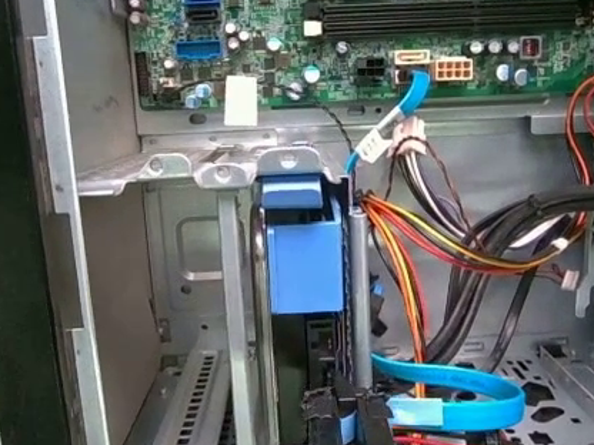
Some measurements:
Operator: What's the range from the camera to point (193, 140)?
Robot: ~30.3cm
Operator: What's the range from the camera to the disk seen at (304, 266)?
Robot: ~16.1cm
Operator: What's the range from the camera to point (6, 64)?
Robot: ~13.3cm
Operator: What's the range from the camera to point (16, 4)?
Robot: ~13.2cm
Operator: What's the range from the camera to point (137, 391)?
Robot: ~26.0cm
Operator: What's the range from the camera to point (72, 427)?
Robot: ~15.4cm
